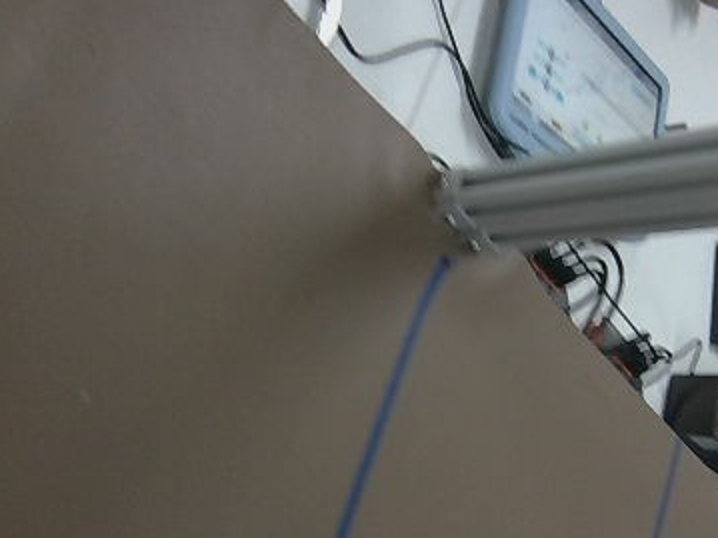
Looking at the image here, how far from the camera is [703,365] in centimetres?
106.0

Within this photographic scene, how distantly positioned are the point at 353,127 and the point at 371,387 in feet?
0.509

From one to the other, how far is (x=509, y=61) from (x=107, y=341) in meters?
0.495

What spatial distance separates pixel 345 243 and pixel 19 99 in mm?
197

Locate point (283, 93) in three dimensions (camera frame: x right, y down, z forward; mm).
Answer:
(-41, -96, 520)

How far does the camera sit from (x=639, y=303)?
97.5cm

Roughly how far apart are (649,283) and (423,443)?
0.501m

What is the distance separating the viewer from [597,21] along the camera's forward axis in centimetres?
89.7

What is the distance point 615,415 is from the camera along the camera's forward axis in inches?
29.55

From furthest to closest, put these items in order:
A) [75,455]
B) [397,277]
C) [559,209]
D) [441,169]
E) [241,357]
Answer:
1. [441,169]
2. [397,277]
3. [559,209]
4. [241,357]
5. [75,455]

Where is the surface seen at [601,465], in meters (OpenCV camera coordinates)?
(0.196, 0.158, 0.731)

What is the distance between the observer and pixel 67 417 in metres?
0.428

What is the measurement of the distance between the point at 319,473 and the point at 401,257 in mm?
144

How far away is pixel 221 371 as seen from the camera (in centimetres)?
48.4

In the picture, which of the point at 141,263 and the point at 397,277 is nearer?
the point at 141,263

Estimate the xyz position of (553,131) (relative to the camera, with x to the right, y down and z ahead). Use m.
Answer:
(0.177, -0.126, 0.846)

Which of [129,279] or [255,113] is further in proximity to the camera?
[255,113]

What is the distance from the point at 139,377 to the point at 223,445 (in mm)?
61

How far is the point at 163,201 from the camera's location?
0.466 meters

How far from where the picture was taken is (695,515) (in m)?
0.848

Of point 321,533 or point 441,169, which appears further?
point 441,169

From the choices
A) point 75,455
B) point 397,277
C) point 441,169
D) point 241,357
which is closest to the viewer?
point 75,455

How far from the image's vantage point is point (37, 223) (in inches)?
16.67
